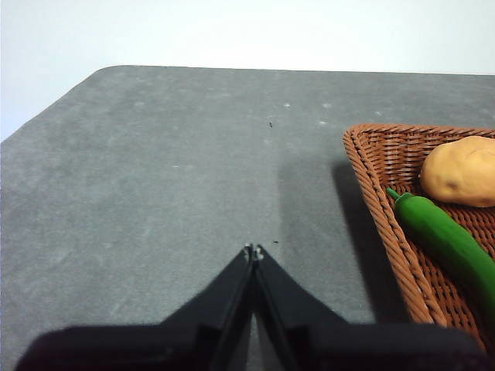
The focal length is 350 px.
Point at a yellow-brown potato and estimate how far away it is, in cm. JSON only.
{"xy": [458, 170], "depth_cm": 30.4}
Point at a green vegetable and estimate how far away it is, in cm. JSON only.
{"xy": [445, 241], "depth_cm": 25.6}
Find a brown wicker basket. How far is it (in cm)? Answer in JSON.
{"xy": [387, 154], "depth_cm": 36.4}
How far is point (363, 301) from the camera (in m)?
0.256
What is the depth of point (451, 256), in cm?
25.0
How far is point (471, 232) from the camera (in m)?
0.303
